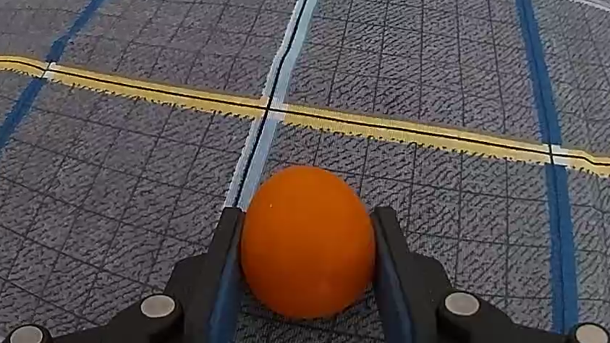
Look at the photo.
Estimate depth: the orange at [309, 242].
9.7 centimeters, roughly.
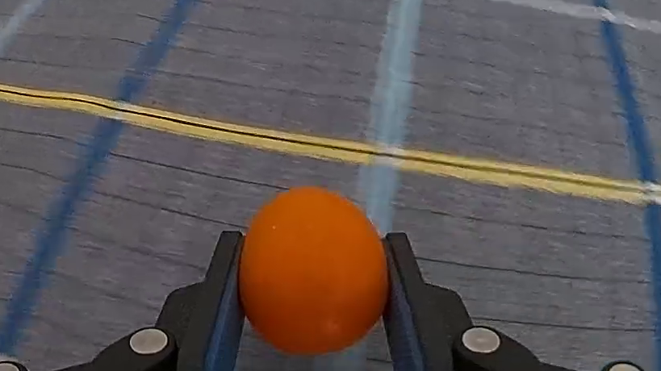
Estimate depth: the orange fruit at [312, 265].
9.7 centimeters, roughly.
